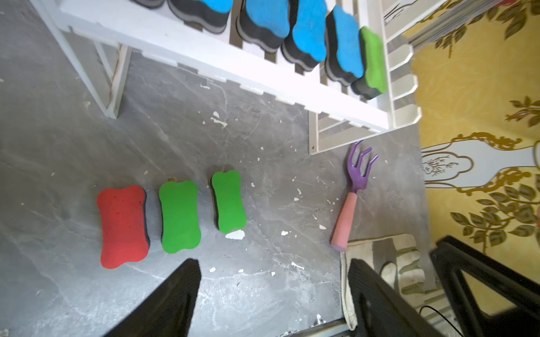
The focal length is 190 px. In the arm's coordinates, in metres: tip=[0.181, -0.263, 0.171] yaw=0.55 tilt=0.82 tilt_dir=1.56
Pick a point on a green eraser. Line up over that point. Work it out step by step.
Green eraser: pixel (180, 236)
Going straight down, the gripper lands at: (205, 231)
Offset right in the image ≈ -0.029 m
Offset up in the image ≈ -0.002 m
Image right, in the arm's axes = (cos(yaw), sin(yaw)) = (cos(0.55), sin(0.55)) = (0.853, 0.523)
Image up, in the arm's axes = (-sin(yaw), cos(yaw)) = (-0.523, 0.853)
Move = offset right · image right + offset up · image up = -0.029 · (0.853, 0.523) + (-0.002) · (-0.523, 0.853) = (-0.024, -0.017) m
New position = tip + move = (0.181, -0.263) + (-0.024, -0.017) = (0.157, -0.280) m
Distance to move = √((-0.024)² + (-0.017)²) = 0.029 m
Already lined up (within 0.02 m)? 0.029 ≥ 0.02, so no
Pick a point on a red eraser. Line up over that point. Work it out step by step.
Red eraser: pixel (121, 204)
Going straight down, the gripper lands at: (205, 231)
Offset right in the image ≈ -0.087 m
Offset up in the image ≈ 0.031 m
Image right, in the arm's axes = (cos(yaw), sin(yaw)) = (cos(0.55), sin(0.55)) = (0.853, 0.523)
Image up, in the arm's axes = (-sin(yaw), cos(yaw)) = (-0.523, 0.853)
Move = offset right · image right + offset up · image up = -0.087 · (0.853, 0.523) + 0.031 · (-0.523, 0.853) = (-0.090, -0.019) m
New position = tip + move = (0.181, -0.263) + (-0.090, -0.019) = (0.091, -0.282) m
Distance to move = √((-0.090)² + (-0.019)²) = 0.092 m
Already lined up (within 0.02 m)? 0.092 ≥ 0.02, so no
